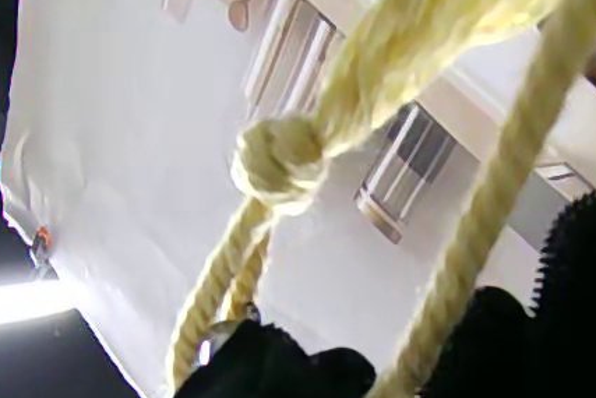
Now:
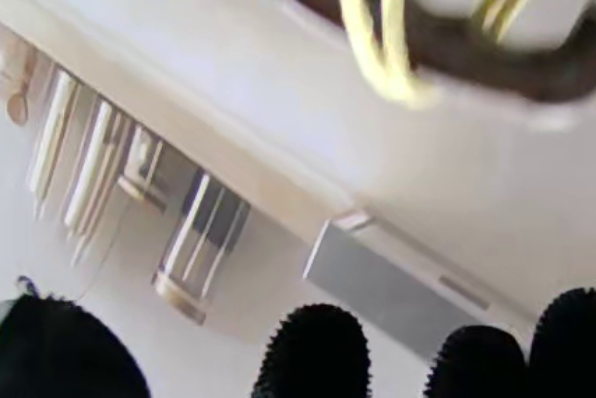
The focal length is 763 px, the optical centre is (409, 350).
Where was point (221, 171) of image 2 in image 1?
[429, 104]
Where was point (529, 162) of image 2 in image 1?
out of view
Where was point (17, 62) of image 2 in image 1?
out of view
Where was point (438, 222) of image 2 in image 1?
out of view
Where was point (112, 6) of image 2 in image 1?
out of view
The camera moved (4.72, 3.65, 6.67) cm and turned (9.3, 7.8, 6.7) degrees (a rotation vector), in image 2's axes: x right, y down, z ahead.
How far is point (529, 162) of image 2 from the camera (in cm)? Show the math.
In image 1: out of view, so can't triangulate
Depth by eye ≈ 39.9 cm
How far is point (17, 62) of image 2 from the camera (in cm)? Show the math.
In image 1: out of view, so can't triangulate
Depth by eye ≈ 61.3 cm
